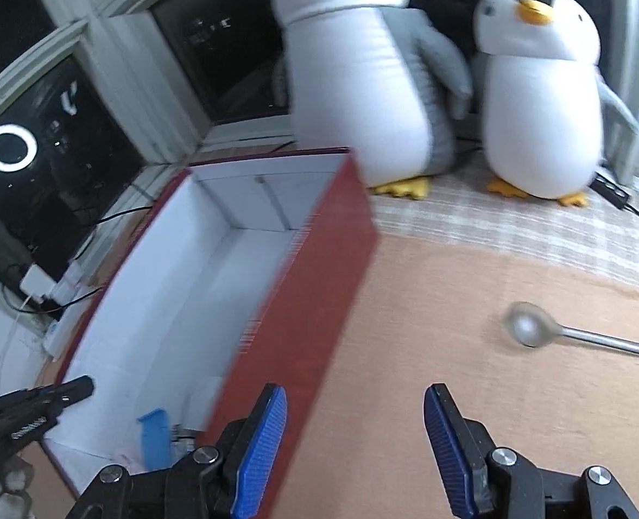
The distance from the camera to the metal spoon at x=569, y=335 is eight inches.
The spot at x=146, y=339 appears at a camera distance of twelve inches.
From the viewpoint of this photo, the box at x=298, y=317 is eight inches away.
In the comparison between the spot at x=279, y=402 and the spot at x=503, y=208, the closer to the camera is the spot at x=279, y=402.
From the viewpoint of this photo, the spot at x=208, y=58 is twenty inches away.
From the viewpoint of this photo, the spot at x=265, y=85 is twenty-seven inches away.
